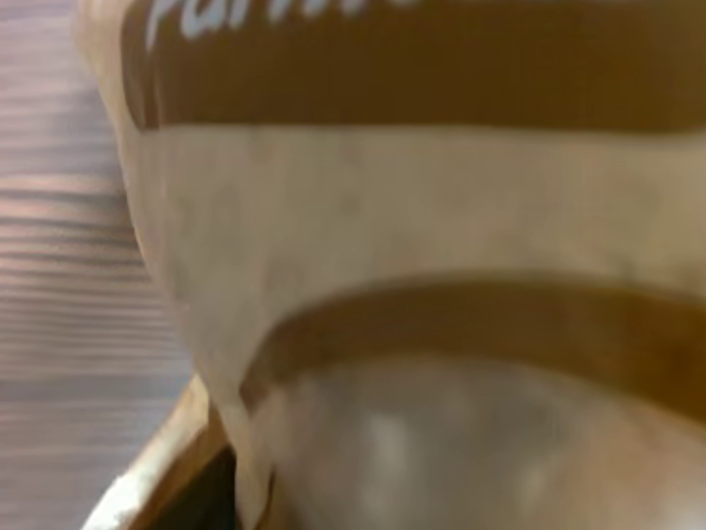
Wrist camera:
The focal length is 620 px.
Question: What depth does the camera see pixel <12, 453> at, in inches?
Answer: I'd say 9.2in.

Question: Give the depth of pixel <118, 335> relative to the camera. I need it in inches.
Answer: 9.1in or so.

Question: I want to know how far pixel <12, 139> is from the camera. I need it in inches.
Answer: Estimated at 8.3in.

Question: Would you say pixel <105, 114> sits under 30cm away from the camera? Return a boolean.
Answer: True

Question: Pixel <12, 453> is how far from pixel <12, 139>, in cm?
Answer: 11.6cm or so.

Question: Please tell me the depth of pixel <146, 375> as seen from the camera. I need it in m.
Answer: It's about 0.235m away.

